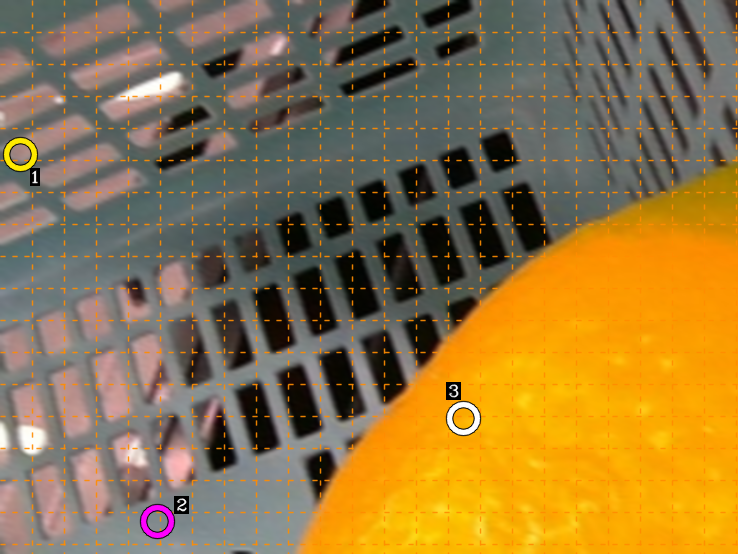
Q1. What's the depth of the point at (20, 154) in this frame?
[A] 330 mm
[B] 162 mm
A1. A

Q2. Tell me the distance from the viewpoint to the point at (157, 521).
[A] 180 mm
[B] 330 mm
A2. B

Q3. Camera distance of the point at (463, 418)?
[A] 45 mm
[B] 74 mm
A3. B

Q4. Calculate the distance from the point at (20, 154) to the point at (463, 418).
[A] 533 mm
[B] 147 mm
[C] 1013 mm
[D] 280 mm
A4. D

